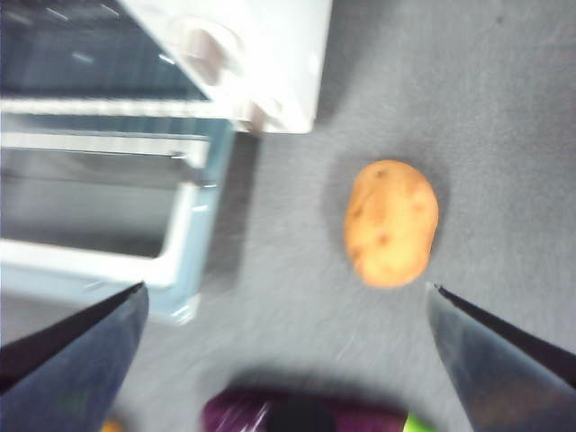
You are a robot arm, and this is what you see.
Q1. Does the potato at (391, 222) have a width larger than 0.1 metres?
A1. No

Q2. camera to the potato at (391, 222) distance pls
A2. The potato at (391, 222) sits about 0.274 metres away.

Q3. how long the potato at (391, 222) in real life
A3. About 0.091 metres.

